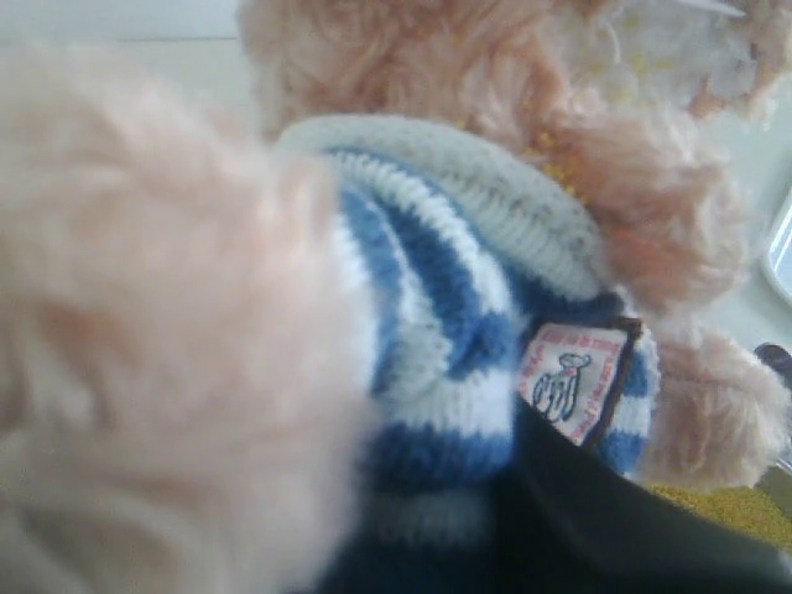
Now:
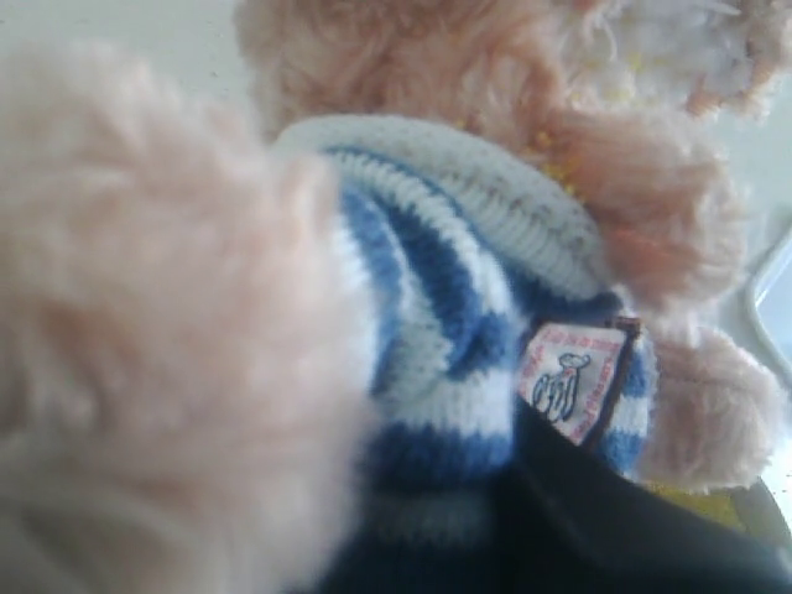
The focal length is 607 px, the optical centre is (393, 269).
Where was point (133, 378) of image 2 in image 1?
moved
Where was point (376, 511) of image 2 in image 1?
moved
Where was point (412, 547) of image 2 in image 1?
moved
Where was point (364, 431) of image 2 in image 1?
moved
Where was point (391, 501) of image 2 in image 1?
moved
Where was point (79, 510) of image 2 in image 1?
moved
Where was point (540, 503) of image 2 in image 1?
on the gripper
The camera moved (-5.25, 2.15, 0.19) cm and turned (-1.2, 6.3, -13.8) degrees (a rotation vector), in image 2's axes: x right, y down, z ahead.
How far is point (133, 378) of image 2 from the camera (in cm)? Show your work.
Same point in image 1: it moved, so can't triangulate
Depth ≈ 6.3 cm
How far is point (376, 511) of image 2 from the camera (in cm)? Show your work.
Same point in image 1: it moved, so can't triangulate
Depth ≈ 7.4 cm
